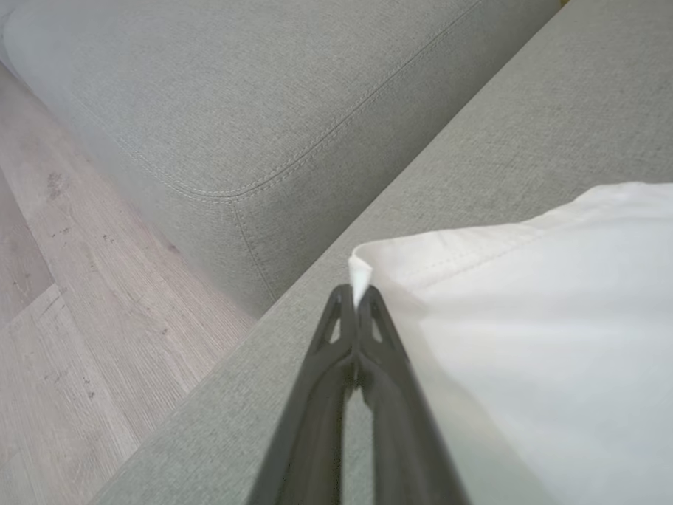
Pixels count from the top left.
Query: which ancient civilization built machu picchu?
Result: the inca built machu picchu in the 15th century.
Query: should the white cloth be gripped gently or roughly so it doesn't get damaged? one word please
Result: gently
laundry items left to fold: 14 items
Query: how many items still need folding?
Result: 14 items
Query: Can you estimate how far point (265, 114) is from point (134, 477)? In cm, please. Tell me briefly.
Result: Around 27.9cm.
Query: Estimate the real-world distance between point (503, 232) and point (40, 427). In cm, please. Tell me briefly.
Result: 81.0cm
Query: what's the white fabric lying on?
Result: it's lying on a grey upholstered surface that looks like a sofa.
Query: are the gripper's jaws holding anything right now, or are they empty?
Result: they're pinched around a corner of the white fabric.
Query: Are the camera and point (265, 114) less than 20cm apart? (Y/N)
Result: N
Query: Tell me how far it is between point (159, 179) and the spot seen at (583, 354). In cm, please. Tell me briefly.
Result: Looks like 36.0cm.
